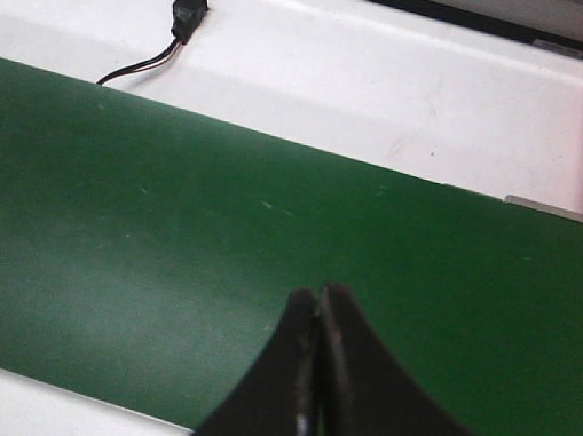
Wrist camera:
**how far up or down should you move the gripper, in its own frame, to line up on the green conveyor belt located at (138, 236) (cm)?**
Down 5.4 centimeters

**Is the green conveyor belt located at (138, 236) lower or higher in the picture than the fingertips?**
Higher

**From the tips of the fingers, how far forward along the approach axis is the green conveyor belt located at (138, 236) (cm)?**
Approx. 15.5 centimeters

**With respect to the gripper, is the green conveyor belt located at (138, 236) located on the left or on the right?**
Left

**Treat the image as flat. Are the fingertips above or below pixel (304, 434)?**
Above

